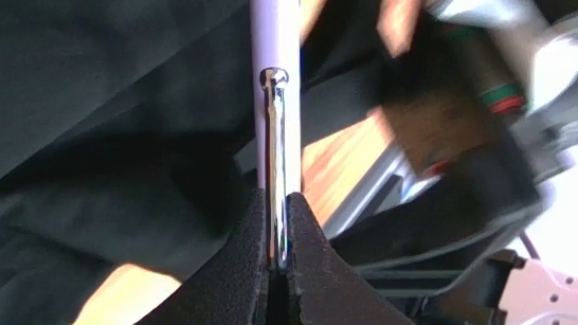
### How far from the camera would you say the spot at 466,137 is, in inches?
Its depth is about 8.3 in.

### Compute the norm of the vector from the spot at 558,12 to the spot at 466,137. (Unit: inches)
roughly 2.2 in

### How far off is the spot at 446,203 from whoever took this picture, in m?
Around 0.208 m.

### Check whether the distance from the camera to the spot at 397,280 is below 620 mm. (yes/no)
yes

